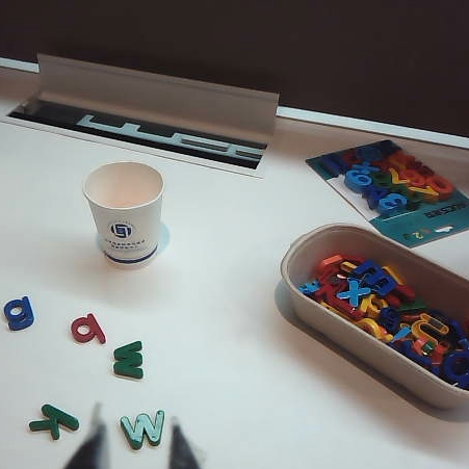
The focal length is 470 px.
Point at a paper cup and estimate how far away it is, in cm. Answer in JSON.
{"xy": [122, 191], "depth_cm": 46.0}
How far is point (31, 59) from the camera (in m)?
0.762
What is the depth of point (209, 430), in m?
0.345
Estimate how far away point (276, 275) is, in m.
0.456
